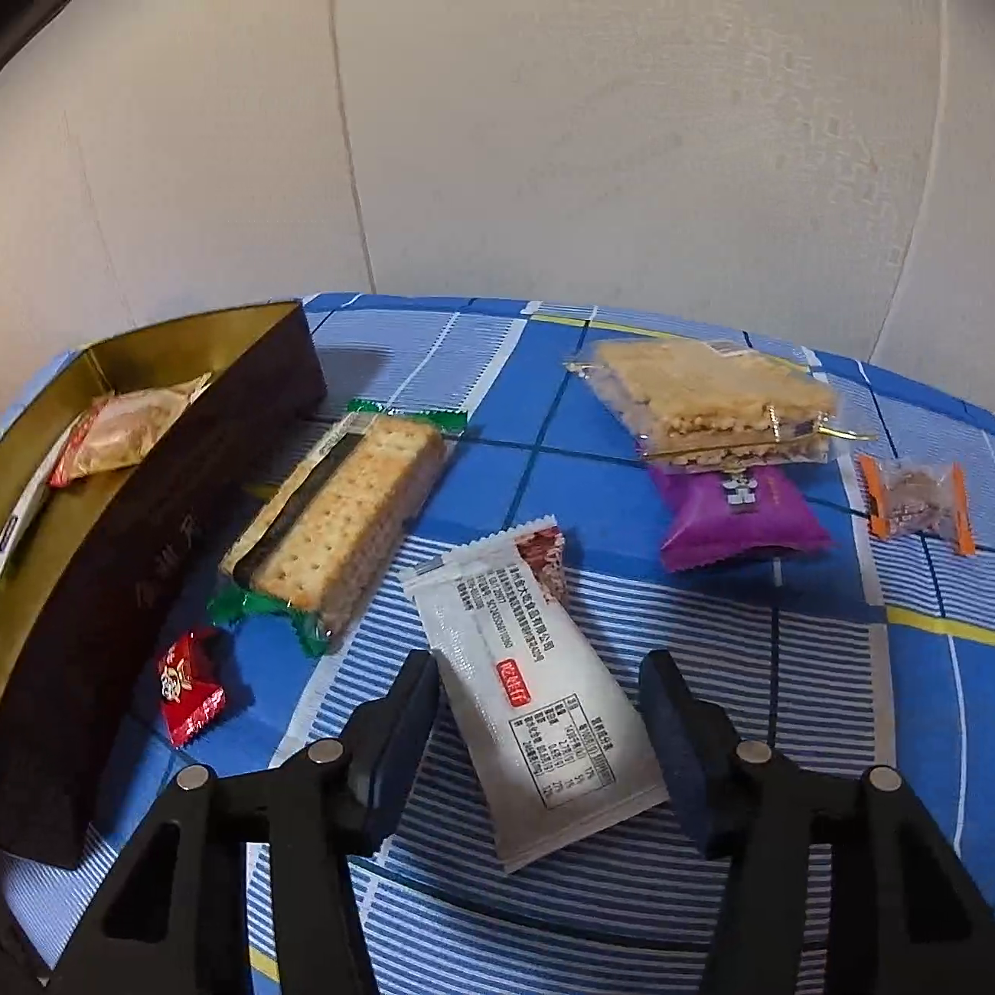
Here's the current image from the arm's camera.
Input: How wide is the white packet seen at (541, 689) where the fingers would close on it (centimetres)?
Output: 4.0 cm
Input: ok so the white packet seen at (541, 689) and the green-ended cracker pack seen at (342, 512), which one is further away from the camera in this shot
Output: The green-ended cracker pack
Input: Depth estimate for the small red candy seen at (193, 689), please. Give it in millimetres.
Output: 110 mm
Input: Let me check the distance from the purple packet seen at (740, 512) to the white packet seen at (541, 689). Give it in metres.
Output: 0.076 m
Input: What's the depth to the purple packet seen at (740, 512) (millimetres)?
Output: 129 mm
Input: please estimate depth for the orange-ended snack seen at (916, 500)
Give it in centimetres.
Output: 14.3 cm
